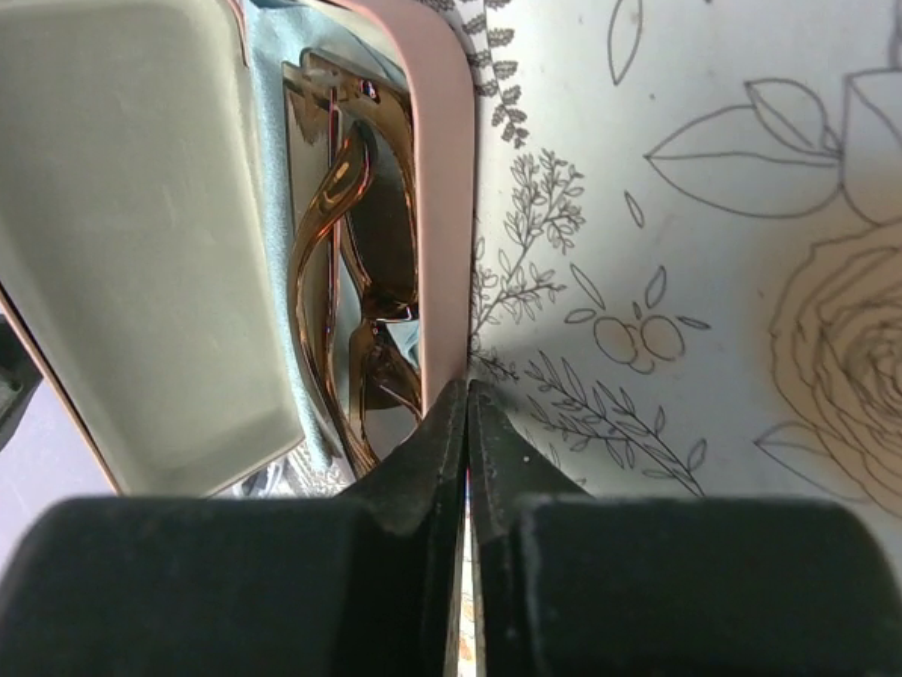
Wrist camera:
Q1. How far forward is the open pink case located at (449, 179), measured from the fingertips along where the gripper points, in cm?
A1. 1.1 cm

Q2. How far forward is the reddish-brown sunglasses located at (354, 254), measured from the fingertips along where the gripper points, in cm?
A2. 2.9 cm

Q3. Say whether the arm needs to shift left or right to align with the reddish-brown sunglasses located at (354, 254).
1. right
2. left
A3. 2.

